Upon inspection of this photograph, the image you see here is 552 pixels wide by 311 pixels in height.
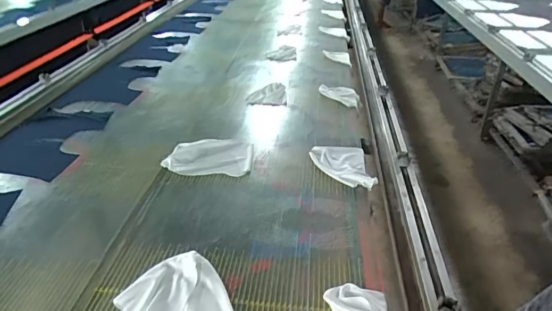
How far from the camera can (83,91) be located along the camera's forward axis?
1.51 m

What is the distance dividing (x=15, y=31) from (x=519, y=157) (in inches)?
115.06

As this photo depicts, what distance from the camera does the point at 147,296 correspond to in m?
0.76

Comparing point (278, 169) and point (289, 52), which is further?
point (289, 52)

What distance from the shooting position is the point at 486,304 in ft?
5.62

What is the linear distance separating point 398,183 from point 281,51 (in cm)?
119.1

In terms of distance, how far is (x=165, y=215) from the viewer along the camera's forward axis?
91.1 centimetres

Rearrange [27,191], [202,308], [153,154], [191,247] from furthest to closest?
1. [153,154]
2. [27,191]
3. [191,247]
4. [202,308]

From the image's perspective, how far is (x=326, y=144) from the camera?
1261 millimetres

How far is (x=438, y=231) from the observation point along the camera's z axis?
2168 millimetres

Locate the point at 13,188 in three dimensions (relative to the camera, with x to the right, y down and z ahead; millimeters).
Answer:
(-661, 82, 1058)

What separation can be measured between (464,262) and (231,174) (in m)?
1.37

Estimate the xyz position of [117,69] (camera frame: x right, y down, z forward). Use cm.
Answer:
(-62.6, -33.9, 165.6)

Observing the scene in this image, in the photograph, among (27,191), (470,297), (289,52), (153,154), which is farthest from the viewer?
(289,52)

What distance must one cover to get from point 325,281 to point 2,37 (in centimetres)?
215.5

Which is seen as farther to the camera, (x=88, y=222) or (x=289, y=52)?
(x=289, y=52)

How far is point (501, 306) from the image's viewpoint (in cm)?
168.1

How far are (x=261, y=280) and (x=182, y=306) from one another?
0.499 feet

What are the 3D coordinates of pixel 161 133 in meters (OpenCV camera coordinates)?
(-0.359, -0.068, 1.321)

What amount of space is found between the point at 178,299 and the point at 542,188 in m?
2.18

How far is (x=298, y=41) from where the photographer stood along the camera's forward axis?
7.579ft

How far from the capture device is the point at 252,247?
0.87 m

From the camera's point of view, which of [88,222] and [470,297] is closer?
[88,222]
